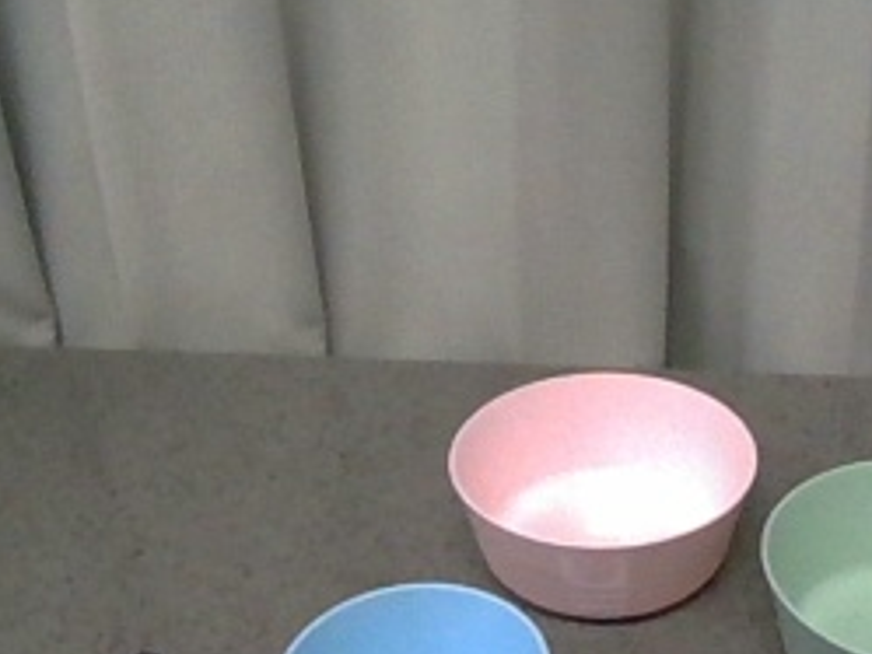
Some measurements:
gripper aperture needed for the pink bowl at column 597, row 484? 11 centimeters
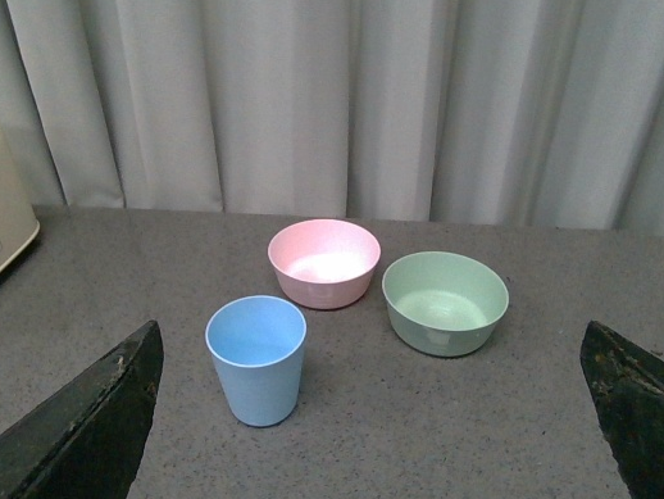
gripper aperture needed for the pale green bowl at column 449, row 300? 12 centimeters
